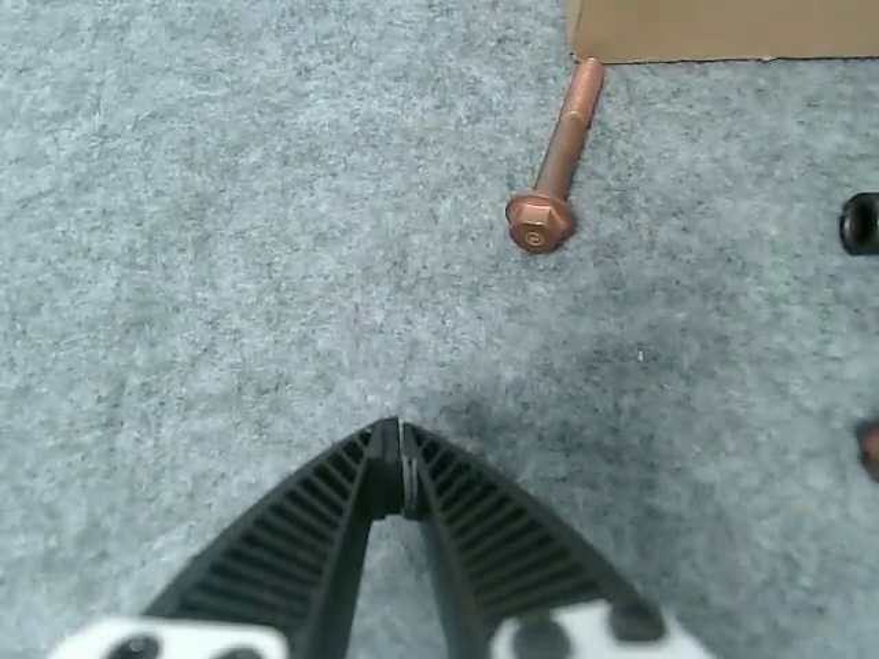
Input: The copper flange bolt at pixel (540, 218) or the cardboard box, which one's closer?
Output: copper flange bolt
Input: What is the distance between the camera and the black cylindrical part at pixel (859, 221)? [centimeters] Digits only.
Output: 18.0
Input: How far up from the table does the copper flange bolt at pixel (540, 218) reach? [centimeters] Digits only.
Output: 1.7
